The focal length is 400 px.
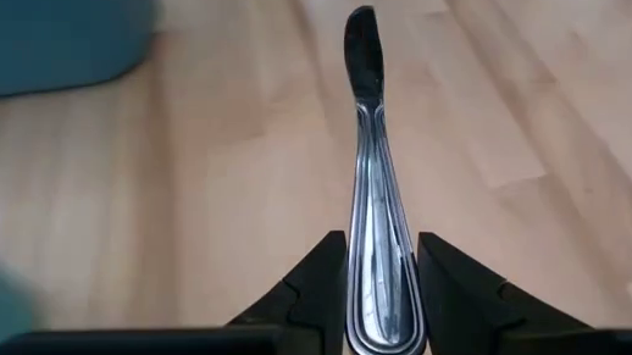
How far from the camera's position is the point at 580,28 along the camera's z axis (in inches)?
12.73

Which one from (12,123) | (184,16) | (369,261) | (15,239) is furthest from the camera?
(184,16)

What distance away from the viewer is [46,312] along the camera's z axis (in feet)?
0.770

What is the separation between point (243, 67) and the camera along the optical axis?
33.6cm

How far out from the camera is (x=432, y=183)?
0.835 ft

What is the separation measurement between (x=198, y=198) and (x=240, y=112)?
7.7cm

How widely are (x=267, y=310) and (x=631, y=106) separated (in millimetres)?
326

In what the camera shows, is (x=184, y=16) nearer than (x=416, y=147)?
No

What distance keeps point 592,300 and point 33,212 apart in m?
0.349

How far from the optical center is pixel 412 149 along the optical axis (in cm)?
27.1

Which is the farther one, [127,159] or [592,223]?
[127,159]

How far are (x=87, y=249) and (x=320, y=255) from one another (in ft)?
0.724

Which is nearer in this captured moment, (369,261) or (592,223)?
(369,261)

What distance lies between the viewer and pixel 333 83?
31.5 centimetres

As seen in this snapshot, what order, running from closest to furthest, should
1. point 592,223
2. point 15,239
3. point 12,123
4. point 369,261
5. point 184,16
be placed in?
point 369,261 → point 592,223 → point 15,239 → point 12,123 → point 184,16

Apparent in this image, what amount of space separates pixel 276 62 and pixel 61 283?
0.715ft

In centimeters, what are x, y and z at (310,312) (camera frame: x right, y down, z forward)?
(-0.1, 2.2, 6.5)

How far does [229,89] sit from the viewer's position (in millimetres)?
322

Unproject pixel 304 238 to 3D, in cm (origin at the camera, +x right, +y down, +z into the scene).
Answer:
(-0.7, 3.7, 24.3)

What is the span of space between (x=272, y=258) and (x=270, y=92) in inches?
5.52

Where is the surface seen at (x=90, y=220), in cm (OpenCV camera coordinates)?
(-14.6, 2.8, 26.7)

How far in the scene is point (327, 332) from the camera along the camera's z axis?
0.071 metres

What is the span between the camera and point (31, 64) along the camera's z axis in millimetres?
313
